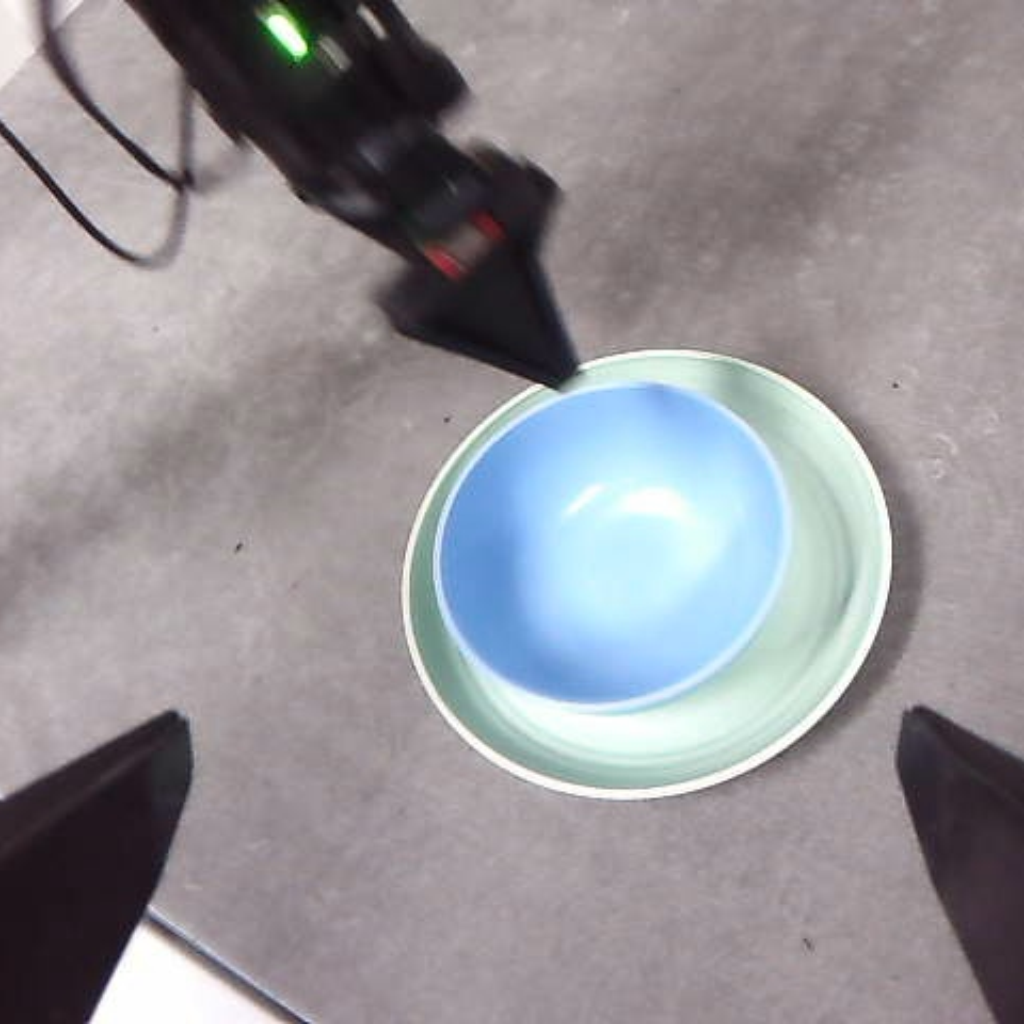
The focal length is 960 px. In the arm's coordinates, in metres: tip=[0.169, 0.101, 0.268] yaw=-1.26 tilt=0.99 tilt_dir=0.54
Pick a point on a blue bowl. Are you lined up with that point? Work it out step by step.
Blue bowl: pixel (609, 560)
Going straight down, the gripper lands at: (785, 994)
Offset right in the image ≈ -0.052 m
Offset up in the image ≈ 0.168 m
Image right, in the arm's axes = (cos(yaw), sin(yaw)) = (cos(-1.26), sin(-1.26)) = (0.306, -0.952)
Image up, in the arm's axes = (-sin(yaw), cos(yaw)) = (0.952, 0.306)
Move = offset right × image right + offset up × image up = -0.052 × (0.306, -0.952) + 0.168 × (0.952, 0.306) = (0.144, 0.101) m
Goal = tip + move = (0.169, 0.101) + (0.144, 0.101) = (0.313, 0.202) m
Length of the move = √(0.144² + 0.101²) = 0.176 m
Lined up (within 0.02 m)? 0.176 ≥ 0.02, so no
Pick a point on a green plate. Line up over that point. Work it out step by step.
Green plate: pixel (694, 741)
Going straight down, the gripper lands at: (785, 994)
Offset right in the image ≈ -0.021 m
Offset up in the image ≈ 0.085 m
Image right, in the arm's axes = (cos(yaw), sin(yaw)) = (cos(-1.26), sin(-1.26)) = (0.306, -0.952)
Image up, in the arm's axes = (-sin(yaw), cos(yaw)) = (0.952, 0.306)
Move = offset right × image right + offset up × image up = -0.021 × (0.306, -0.952) + 0.085 × (0.952, 0.306) = (0.074, 0.046) m
Goal = tip + move = (0.169, 0.101) + (0.074, 0.046) = (0.243, 0.147) m
Length of the move = √(0.074² + 0.046²) = 0.087 m
Lined up to begin with (within 0.02 m)? 0.087 ≥ 0.02, so no
